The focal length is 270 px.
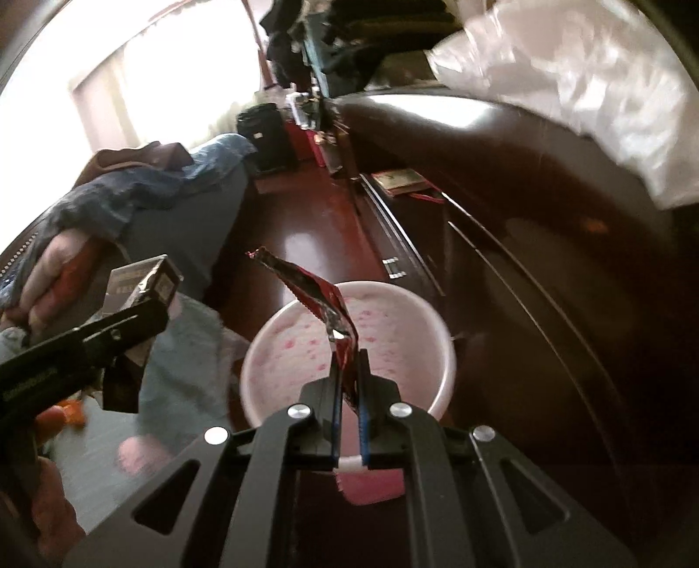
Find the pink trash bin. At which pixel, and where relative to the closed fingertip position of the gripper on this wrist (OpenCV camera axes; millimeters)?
(430,323), offset (81, -2, 137)

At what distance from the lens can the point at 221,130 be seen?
2.288 m

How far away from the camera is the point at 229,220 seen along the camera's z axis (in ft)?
4.271

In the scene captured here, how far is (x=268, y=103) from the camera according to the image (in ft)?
6.852

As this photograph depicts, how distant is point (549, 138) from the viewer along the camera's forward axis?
8.4cm

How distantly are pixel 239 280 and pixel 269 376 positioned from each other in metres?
1.058

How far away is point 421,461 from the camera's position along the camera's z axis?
54 mm

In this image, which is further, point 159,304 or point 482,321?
point 482,321

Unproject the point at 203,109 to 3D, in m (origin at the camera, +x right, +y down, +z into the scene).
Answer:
(-1.574, -1.944, 2.065)

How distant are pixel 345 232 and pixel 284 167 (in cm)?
158.6

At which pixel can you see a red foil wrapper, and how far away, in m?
[315,297], 0.110 m

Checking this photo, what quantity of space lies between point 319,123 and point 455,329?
1512 millimetres

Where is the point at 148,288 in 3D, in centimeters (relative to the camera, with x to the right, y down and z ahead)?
(-11.0, -0.1, 11.6)

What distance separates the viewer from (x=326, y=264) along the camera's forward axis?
1.181 meters

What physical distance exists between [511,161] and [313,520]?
2.223 feet

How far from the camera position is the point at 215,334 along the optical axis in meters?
0.431

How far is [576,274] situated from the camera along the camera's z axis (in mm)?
102

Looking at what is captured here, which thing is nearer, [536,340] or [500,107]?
[500,107]

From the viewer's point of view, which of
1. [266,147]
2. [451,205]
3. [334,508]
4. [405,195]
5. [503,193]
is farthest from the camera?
[266,147]
